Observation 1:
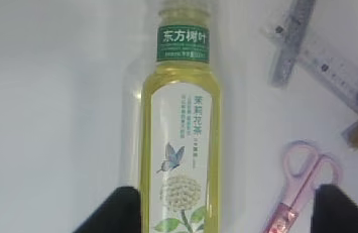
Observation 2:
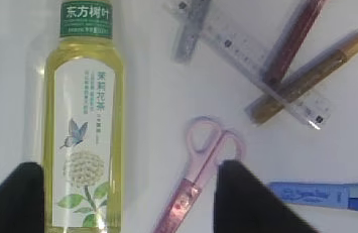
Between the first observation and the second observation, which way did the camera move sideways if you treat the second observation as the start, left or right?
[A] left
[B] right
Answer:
A
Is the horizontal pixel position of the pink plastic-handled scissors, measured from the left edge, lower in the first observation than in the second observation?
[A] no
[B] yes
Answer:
A
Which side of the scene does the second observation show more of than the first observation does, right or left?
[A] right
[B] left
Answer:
A
